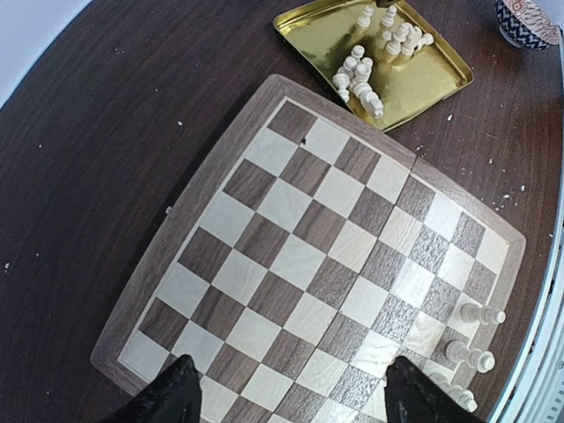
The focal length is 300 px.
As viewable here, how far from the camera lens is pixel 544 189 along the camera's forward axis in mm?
262

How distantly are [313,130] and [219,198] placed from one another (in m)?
0.09

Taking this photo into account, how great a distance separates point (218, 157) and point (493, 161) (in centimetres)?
27.7

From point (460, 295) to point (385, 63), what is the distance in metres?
0.24

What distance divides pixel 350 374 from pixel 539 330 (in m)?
0.23

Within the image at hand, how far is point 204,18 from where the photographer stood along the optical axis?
0.28 metres

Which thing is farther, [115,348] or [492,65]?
[492,65]

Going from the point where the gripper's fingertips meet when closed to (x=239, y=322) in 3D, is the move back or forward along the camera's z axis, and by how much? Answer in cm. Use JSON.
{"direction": "forward", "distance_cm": 10.6}

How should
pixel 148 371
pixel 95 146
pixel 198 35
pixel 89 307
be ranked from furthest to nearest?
pixel 198 35, pixel 95 146, pixel 89 307, pixel 148 371

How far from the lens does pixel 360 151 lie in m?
0.23

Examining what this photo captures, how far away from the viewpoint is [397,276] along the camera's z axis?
8.33 inches

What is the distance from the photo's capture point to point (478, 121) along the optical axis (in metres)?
0.27

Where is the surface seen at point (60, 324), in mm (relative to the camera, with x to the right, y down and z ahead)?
(-220, 100, 214)

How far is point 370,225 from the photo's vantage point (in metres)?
0.22

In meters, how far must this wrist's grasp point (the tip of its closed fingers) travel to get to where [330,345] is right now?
0.12

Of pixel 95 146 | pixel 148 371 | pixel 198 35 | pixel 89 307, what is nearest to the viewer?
pixel 148 371

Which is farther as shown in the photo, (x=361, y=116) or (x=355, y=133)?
(x=361, y=116)

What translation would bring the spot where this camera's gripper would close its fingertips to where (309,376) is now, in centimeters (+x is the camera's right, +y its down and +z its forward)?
(1.3, 6.0, 10.2)

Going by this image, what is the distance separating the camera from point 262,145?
0.22 meters

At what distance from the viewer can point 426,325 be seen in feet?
0.68

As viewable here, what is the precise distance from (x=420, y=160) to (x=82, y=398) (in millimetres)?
381

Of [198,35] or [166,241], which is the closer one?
[166,241]

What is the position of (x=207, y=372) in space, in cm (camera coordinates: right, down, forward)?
(-6.0, 11.0, 19.1)

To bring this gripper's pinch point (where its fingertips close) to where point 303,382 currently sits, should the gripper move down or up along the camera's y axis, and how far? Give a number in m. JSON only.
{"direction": "down", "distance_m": 0.065}

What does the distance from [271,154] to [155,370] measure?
18.7cm

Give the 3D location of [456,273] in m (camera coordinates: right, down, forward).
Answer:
(0.135, 0.043, 0.214)

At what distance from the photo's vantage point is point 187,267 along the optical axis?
0.665 feet
